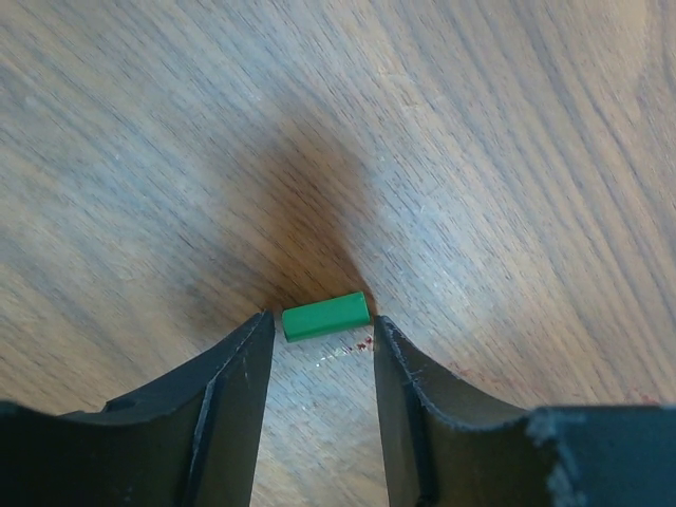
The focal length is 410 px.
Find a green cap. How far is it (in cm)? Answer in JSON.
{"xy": [345, 312], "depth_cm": 14.6}
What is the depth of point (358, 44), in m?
0.128
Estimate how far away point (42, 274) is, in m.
0.137
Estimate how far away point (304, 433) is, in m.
0.167
